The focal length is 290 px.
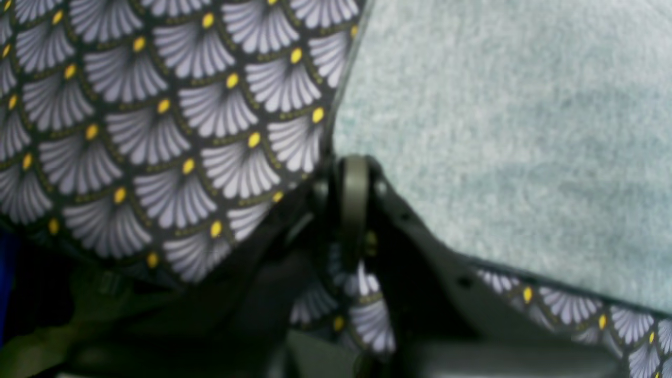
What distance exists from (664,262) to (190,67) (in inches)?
9.32

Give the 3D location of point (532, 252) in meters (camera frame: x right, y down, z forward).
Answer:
(0.087, 0.027, 0.129)

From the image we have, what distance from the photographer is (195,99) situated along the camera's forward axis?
118 mm

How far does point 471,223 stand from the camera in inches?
4.97

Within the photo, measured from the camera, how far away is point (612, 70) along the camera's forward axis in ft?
0.440

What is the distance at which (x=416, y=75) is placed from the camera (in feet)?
0.414

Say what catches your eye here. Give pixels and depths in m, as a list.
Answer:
- tablecloth [157, 132]: 0.117 m
- T-shirt [499, 132]: 0.129 m

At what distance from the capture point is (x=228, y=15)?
0.394 feet

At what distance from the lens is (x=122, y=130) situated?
0.115 metres

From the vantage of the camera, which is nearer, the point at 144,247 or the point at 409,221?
the point at 409,221

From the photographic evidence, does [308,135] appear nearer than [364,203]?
No

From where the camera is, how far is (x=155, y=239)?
115 millimetres

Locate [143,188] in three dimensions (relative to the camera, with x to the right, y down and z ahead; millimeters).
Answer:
(-81, -1, 116)

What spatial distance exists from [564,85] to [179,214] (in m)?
0.181

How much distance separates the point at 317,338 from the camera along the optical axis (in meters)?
0.120

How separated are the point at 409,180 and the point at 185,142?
3.77 inches

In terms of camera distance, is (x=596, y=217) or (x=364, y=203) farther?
(x=596, y=217)

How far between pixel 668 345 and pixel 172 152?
25.2cm
